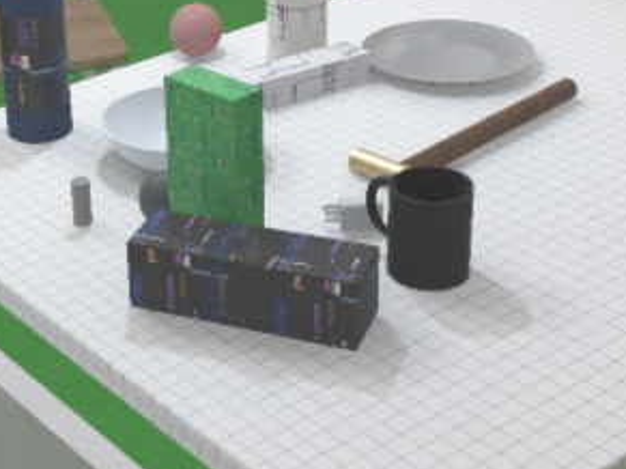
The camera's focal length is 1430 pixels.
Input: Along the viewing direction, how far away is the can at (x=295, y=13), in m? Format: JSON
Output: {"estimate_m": 1.72}
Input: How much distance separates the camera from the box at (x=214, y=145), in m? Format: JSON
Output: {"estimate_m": 1.28}
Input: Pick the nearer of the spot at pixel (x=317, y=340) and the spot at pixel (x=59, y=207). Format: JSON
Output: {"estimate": "spot at pixel (x=317, y=340)"}
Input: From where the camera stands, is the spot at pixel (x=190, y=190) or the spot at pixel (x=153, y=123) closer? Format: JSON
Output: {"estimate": "spot at pixel (x=190, y=190)"}
